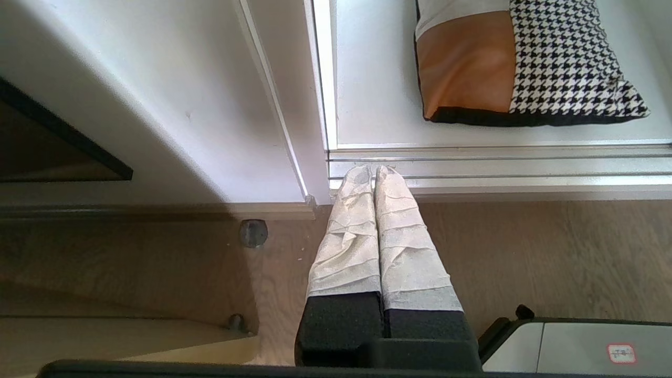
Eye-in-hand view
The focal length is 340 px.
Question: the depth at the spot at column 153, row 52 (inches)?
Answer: 12.3

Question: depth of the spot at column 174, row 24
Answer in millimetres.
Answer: 284

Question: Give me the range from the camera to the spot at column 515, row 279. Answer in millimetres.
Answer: 704

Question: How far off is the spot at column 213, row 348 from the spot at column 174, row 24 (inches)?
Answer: 14.2

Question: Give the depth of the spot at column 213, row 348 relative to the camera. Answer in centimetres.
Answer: 42.2

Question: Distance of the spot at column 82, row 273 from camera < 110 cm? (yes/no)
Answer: Yes

